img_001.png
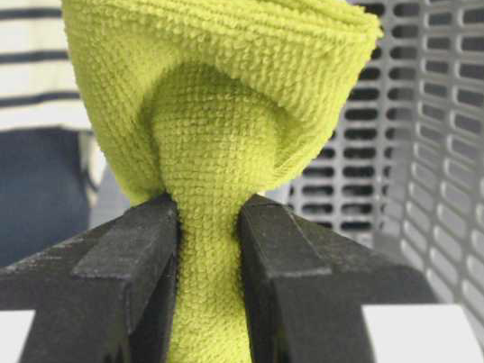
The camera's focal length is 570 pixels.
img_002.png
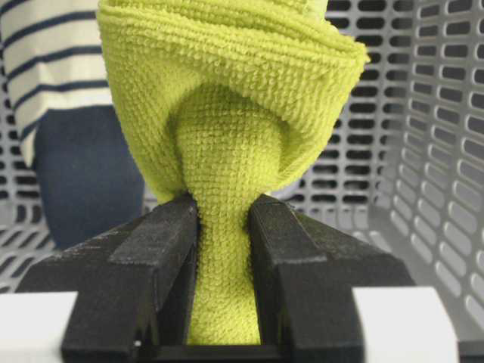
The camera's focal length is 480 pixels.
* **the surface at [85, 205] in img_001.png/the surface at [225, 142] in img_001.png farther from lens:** The surface at [85, 205] in img_001.png.
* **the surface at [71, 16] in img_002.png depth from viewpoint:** 266 mm.
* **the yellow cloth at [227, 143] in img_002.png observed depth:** 138 mm.
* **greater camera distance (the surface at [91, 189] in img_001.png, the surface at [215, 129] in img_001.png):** The surface at [91, 189] in img_001.png.
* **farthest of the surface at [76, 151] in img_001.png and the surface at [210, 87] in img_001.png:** The surface at [76, 151] in img_001.png.
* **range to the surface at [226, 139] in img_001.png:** 137 mm.
